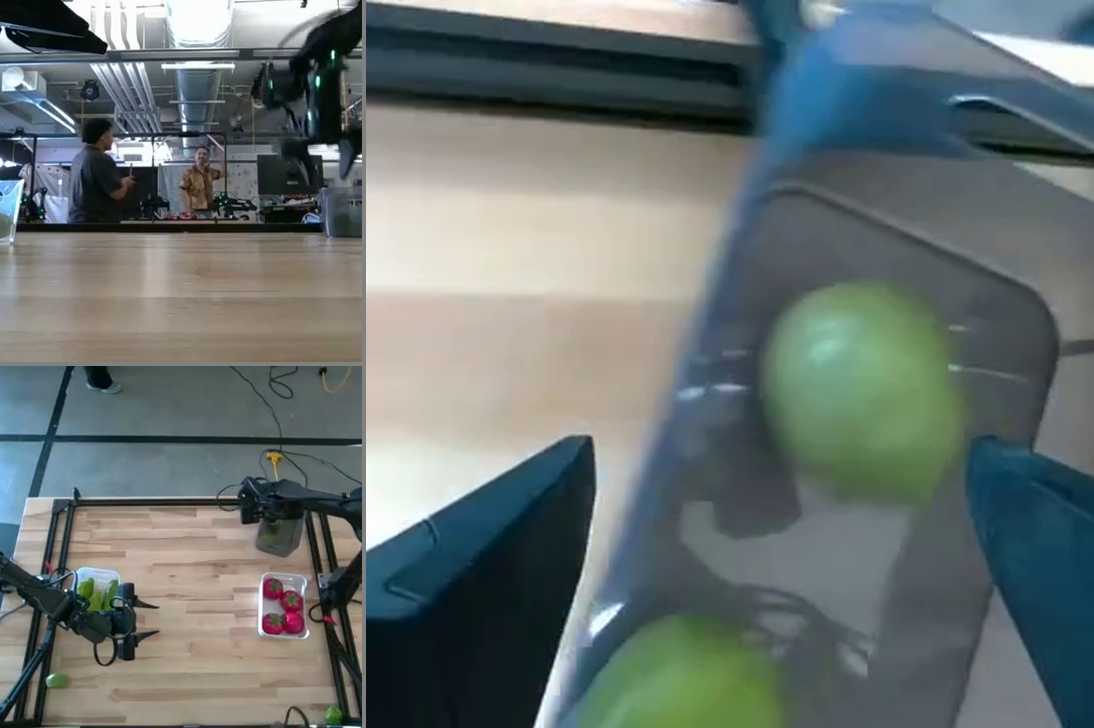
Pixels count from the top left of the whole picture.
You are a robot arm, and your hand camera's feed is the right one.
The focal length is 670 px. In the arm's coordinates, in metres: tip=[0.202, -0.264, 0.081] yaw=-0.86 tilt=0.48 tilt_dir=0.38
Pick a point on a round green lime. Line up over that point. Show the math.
Round green lime: pixel (866, 389)
Where the gripper would land: (720, 454)
Offset right in the image ≈ 0.033 m
Offset up in the image ≈ 0.018 m
Image right, in the arm's axes = (cos(yaw), sin(yaw)) = (cos(-0.86), sin(-0.86)) = (0.652, -0.758)
Image up, in the arm's axes = (-sin(yaw), cos(yaw)) = (0.758, 0.652)
Move = offset right × image right + offset up × image up = 0.033 × (0.652, -0.758) + 0.018 × (0.758, 0.652) = (0.035, -0.013) m
New position = tip + move = (0.202, -0.264) + (0.035, -0.013) = (0.237, -0.277) m
Distance to move = √(0.035² + (-0.013)²) = 0.037 m
Lined up to begin with (within 0.02 m)? 0.037 ≥ 0.02, so no
